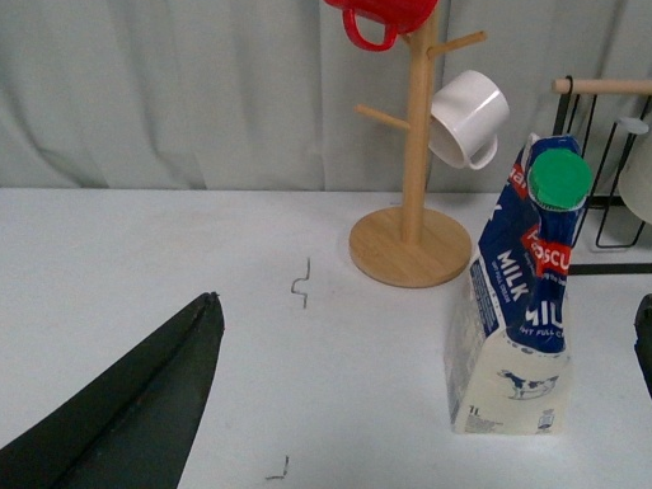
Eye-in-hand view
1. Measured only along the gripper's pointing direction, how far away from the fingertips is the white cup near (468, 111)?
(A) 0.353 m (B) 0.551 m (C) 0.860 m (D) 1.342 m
A
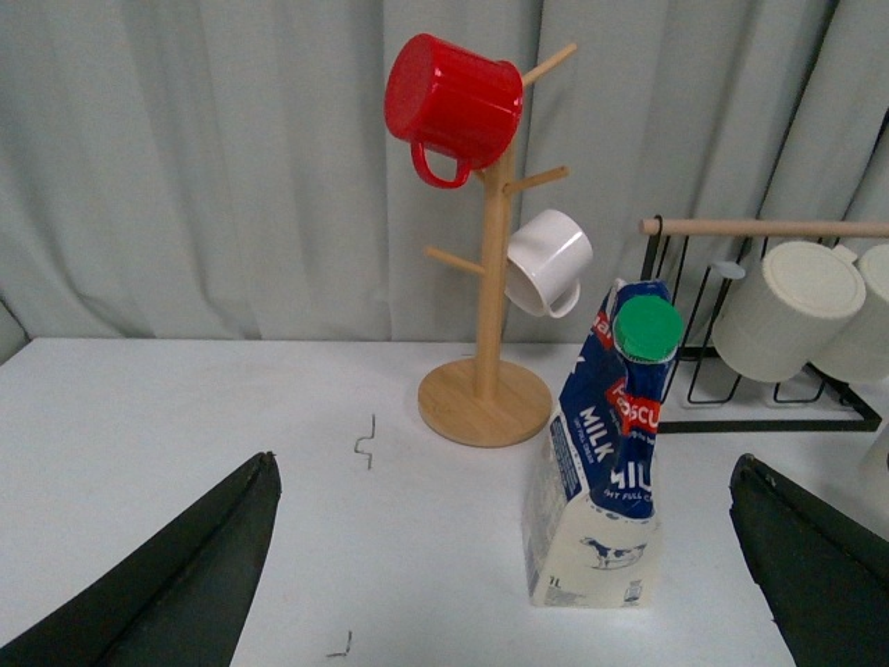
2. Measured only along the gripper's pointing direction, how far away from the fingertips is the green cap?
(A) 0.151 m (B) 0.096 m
A
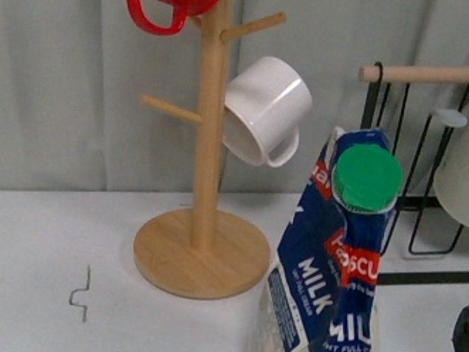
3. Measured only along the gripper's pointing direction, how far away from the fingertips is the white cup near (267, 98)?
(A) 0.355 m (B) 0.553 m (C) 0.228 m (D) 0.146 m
A
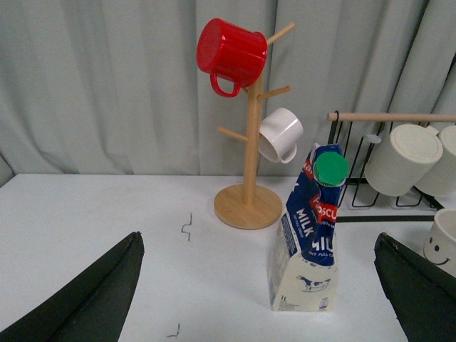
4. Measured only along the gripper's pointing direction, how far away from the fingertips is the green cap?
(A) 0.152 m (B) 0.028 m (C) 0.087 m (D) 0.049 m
A
